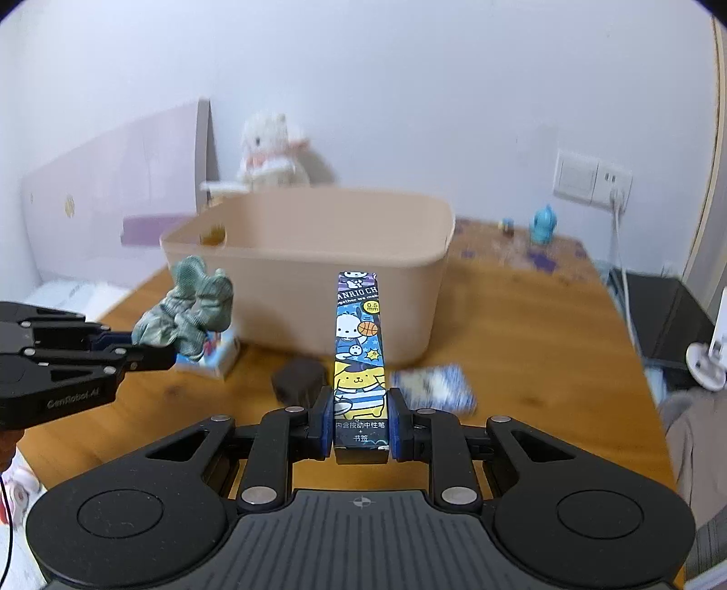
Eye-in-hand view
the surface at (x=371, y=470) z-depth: 23.8 cm.
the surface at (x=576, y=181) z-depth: 53.1 cm.
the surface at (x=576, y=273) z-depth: 47.8 cm.
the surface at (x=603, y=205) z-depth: 53.3 cm.
